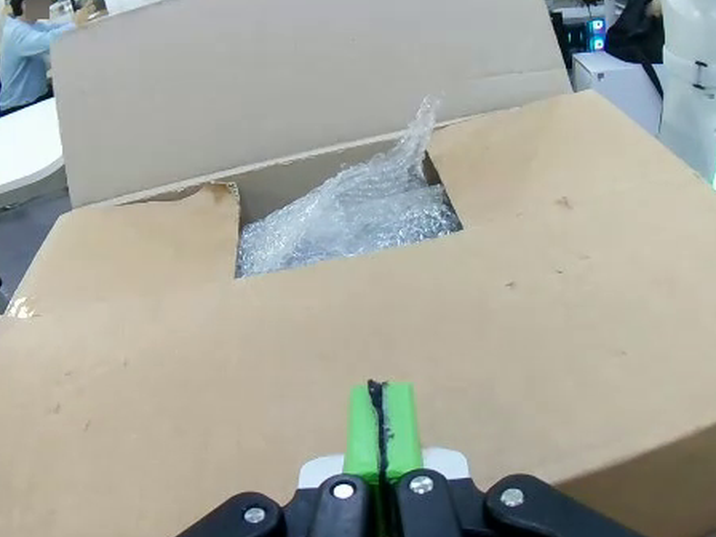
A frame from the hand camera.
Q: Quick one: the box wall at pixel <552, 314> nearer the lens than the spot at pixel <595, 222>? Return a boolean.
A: True
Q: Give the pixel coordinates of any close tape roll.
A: Not visible
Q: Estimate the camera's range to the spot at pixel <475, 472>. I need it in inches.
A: 5.9 inches
